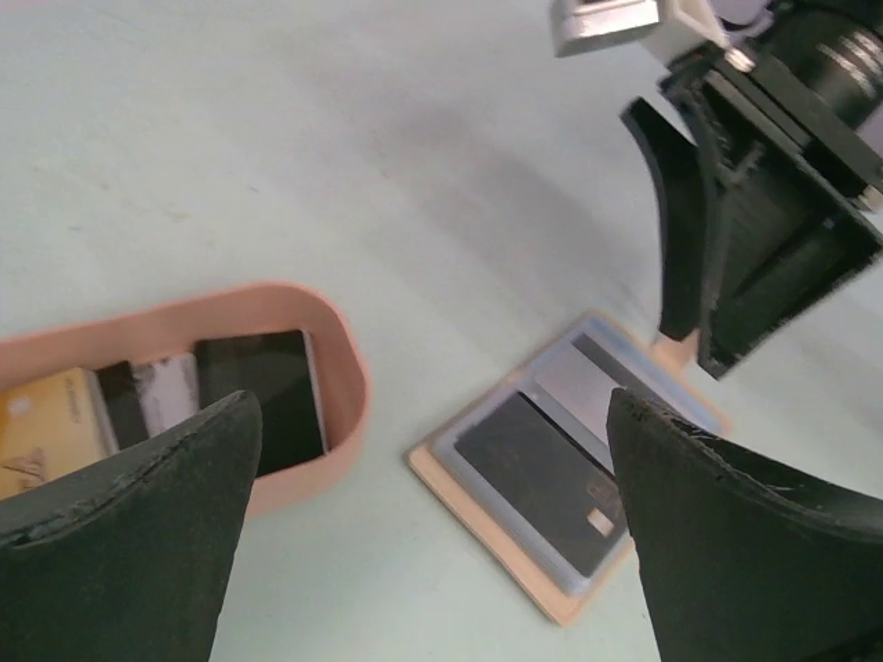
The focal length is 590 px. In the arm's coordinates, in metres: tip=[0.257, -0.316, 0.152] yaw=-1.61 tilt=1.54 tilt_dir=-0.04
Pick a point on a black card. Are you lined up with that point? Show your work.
Black card: pixel (516, 447)
Going straight down, the gripper lands at: (383, 570)
Offset right in the picture: about 0.062 m
Offset up in the picture: about 0.057 m
Picture right, in the arm's axes = (cos(yaw), sin(yaw)) = (cos(-1.61), sin(-1.61)) = (-0.039, -0.999)
Picture up, in the arm's axes = (-sin(yaw), cos(yaw)) = (0.999, -0.039)
Move = offset right * picture right + offset up * picture up = 0.062 * (-0.039, -0.999) + 0.057 * (0.999, -0.039) = (0.055, -0.064) m
Target = tip + move = (0.257, -0.316) + (0.055, -0.064) = (0.312, -0.380) m
Distance to move = sqrt(0.055^2 + (-0.064)^2) = 0.084 m
Lined up (within 0.02 m)? 0.084 >= 0.02, so no
